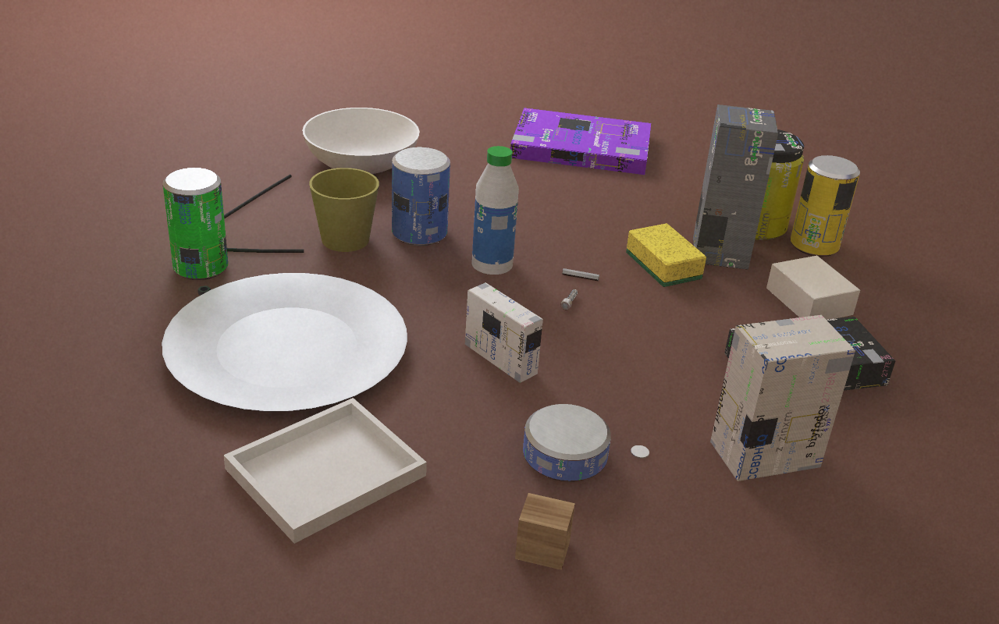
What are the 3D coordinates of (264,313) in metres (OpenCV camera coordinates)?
(-0.273, 0.001, 1.251)

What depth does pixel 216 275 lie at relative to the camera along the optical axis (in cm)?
131.4

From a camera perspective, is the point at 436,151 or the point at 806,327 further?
the point at 436,151

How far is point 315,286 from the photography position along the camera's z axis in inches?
50.72

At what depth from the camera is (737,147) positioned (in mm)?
1321

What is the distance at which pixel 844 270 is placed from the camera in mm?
1425

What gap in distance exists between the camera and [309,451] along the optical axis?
1.058m

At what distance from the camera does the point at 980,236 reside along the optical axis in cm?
152.8

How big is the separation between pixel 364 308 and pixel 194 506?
34.7 centimetres

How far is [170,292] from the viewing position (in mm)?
1283

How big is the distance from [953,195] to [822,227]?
1.126 feet

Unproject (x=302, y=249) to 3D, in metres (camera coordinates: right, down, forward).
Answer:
(-0.251, -0.080, 1.376)

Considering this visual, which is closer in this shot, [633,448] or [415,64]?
[633,448]

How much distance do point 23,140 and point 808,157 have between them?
47.27 inches

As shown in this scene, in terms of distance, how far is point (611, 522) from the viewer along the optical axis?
100.5 centimetres

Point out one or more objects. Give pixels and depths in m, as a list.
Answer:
- bowl [360, 137]: 1.643 m
- coin [640, 452]: 1.089 m

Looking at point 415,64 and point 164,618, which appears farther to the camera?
point 415,64

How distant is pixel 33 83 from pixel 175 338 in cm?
83.1
